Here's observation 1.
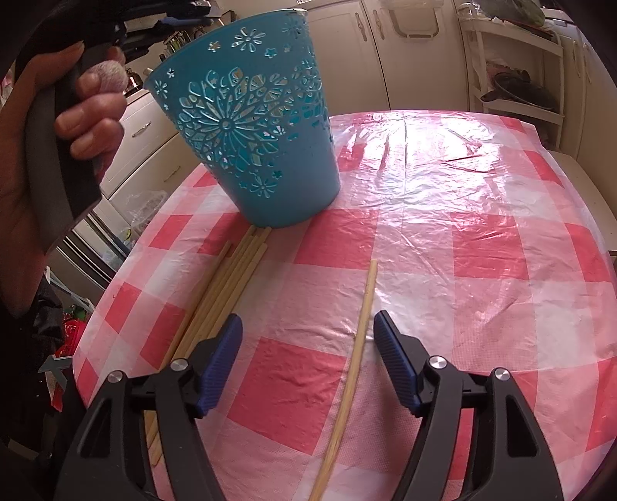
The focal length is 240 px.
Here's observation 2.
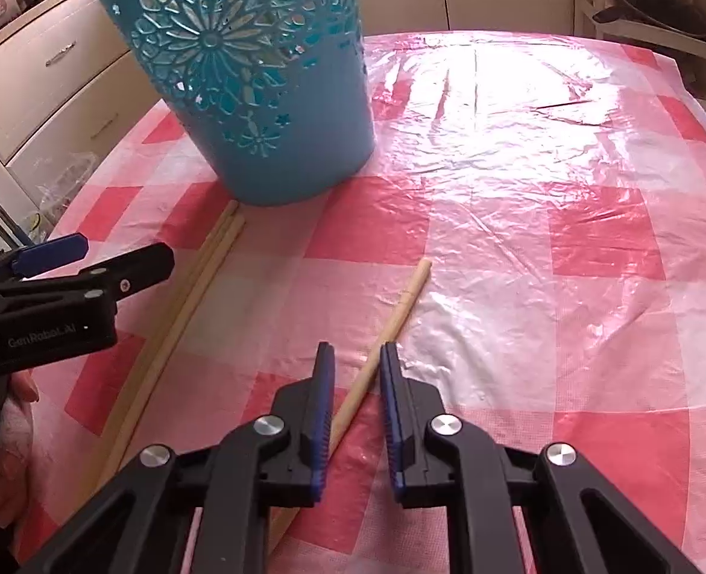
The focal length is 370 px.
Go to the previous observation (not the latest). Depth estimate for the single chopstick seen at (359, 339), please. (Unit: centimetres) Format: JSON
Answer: {"answer_cm": 12.1}
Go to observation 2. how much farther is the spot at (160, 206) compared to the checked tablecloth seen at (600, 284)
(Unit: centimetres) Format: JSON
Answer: {"answer_cm": 9.9}
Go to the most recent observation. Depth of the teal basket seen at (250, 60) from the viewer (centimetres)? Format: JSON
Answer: {"answer_cm": 12.5}
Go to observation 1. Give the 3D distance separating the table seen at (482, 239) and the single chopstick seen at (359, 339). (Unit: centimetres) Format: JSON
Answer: {"answer_cm": 10.8}
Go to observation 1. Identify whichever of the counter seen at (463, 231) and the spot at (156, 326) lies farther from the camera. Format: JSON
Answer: {"answer": "spot at (156, 326)"}
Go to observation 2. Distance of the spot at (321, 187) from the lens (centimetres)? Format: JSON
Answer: {"answer_cm": 19.2}
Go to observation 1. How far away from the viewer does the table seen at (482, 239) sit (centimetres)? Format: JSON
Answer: {"answer_cm": 13.0}
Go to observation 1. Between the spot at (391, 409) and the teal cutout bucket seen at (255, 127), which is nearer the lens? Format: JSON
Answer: {"answer": "spot at (391, 409)"}
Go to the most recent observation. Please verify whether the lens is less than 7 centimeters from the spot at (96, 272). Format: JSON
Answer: {"answer": false}
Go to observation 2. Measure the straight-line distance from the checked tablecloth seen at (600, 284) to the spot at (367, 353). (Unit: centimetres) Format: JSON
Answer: {"answer_cm": 9.9}
